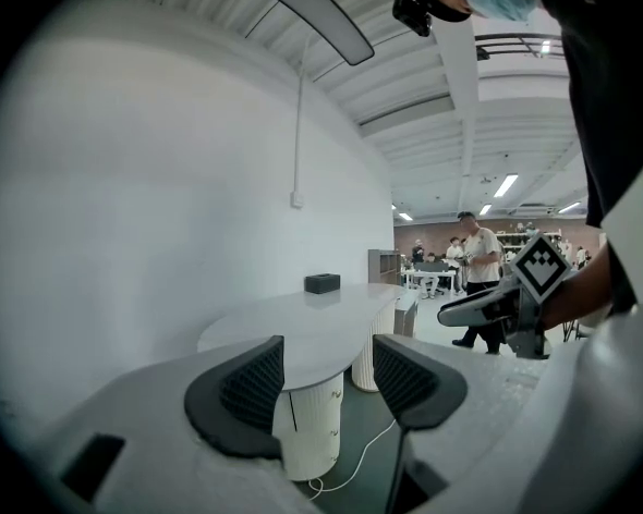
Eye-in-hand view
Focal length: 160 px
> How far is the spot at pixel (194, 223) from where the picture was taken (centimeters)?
It's 60.0 cm away.
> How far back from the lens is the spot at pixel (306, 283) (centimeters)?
Maybe 105.0 cm.
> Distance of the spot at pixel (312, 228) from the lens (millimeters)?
1124 mm.
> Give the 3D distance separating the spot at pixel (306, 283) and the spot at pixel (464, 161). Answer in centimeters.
That's roughly 297.9 cm.
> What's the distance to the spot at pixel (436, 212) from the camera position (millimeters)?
Approximately 4924 mm.
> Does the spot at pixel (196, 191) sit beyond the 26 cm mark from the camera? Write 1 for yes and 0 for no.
1
